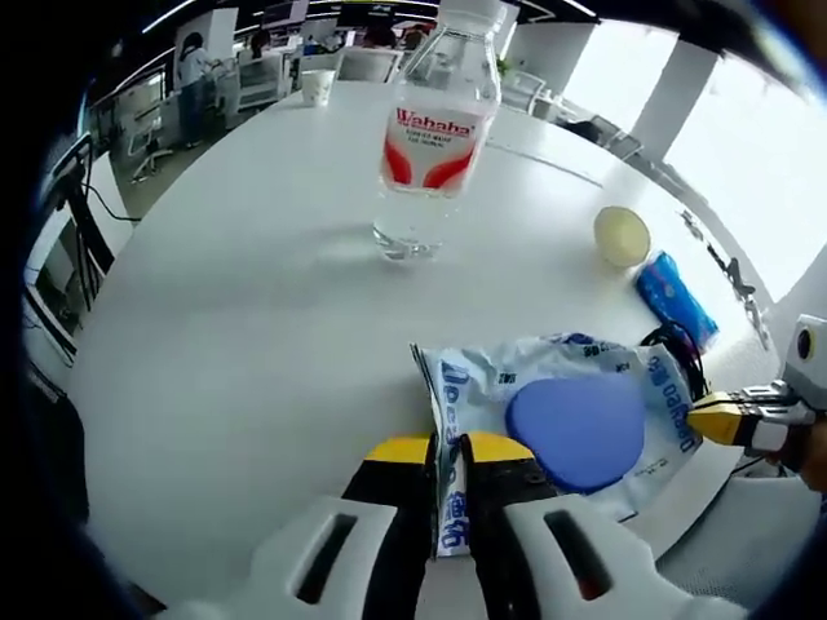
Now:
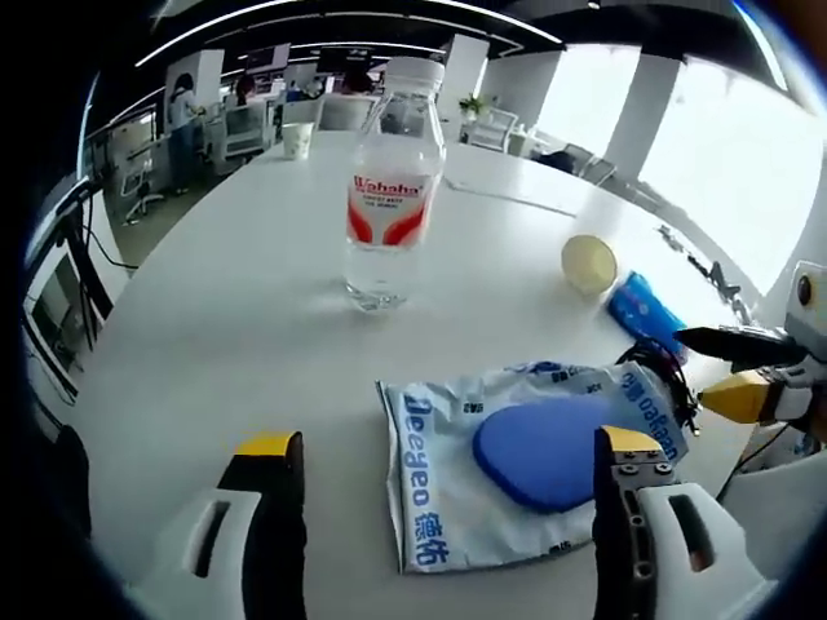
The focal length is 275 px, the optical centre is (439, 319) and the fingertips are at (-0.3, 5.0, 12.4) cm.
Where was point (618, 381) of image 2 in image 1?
[645, 364]
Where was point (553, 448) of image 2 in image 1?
[584, 427]
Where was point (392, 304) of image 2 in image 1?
[420, 254]
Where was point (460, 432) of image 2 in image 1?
[493, 404]
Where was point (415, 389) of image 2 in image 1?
[451, 356]
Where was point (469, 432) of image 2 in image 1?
[502, 404]
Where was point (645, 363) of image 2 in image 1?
[668, 347]
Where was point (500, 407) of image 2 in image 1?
[533, 379]
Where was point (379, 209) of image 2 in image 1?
[423, 147]
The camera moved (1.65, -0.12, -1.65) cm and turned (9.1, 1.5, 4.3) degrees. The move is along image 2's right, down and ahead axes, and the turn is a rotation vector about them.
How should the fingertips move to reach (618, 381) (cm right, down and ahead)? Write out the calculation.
Same point in image 1: (645, 364)
Lens distortion: too large to triangulate
Depth by eye ≈ 18.7 cm
Right of the camera ≈ 14.7 cm
Down from the camera ≈ 5.2 cm
Offset = (right, down, depth) − fingertips = (14.7, 5.2, 18.7) − (-0.3, 5.0, 12.4) = (15.0, 0.2, 6.3) cm
Between the fingers? no
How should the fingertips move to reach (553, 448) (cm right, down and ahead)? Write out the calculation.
Same point in image 1: (584, 427)
Lens distortion: too large to triangulate
Depth by eye ≈ 14.1 cm
Right of the camera ≈ 6.8 cm
Down from the camera ≈ 7.8 cm
Offset = (right, down, depth) − fingertips = (6.8, 7.8, 14.1) − (-0.3, 5.0, 12.4) = (7.1, 2.8, 1.7) cm
Between the fingers? no
